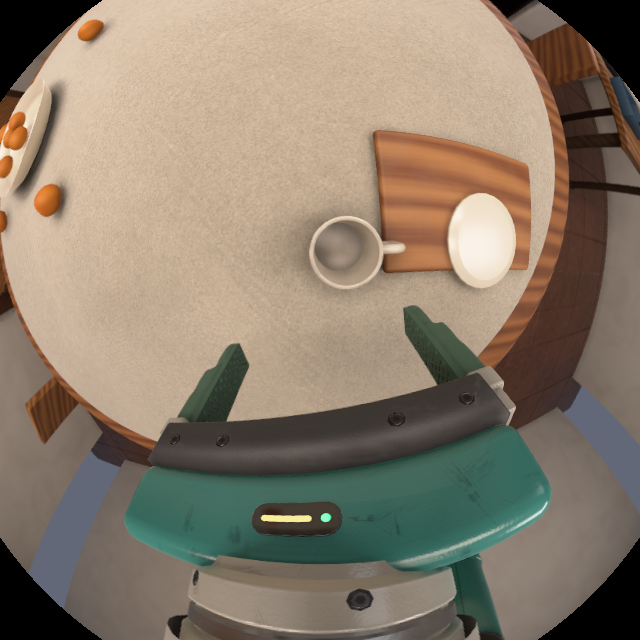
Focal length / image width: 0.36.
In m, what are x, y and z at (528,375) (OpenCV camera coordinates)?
(1.887, 0.502, 1.471)

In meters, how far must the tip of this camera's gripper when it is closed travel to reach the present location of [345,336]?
0.201

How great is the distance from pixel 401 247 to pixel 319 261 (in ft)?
0.357

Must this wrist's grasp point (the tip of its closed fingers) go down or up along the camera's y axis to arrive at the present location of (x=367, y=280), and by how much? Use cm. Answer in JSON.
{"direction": "up", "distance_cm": 5.4}

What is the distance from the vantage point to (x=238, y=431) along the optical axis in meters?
0.062

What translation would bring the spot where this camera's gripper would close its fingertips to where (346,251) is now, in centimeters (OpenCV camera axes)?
(3.3, -10.2, 14.1)

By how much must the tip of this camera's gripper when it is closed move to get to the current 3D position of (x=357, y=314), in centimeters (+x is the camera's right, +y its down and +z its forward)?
(5.3, -2.0, 18.3)

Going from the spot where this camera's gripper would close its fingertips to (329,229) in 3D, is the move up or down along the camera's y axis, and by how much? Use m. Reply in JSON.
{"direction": "up", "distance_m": 0.127}

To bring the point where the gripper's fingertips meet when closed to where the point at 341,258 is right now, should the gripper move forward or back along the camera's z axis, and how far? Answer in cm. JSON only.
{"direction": "forward", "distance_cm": 14.5}

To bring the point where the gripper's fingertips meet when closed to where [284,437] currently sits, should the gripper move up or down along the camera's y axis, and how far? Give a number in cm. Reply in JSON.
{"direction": "down", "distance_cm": 2.0}

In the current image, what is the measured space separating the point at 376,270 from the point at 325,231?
3.67 inches

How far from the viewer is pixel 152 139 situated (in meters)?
0.209

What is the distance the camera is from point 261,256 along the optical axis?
0.297m

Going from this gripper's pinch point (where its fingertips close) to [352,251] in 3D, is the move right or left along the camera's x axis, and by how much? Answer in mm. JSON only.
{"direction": "right", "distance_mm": 41}

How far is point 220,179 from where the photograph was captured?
251mm

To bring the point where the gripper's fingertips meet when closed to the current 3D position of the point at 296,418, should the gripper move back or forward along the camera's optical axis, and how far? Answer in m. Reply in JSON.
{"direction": "back", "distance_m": 0.089}

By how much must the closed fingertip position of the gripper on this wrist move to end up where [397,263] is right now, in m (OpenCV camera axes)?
(0.102, -0.088, 0.141)

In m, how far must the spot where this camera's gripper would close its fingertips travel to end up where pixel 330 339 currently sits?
0.199

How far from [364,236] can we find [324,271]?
6.6 cm

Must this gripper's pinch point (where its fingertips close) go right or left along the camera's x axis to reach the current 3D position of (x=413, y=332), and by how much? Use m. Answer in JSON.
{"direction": "right", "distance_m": 0.054}
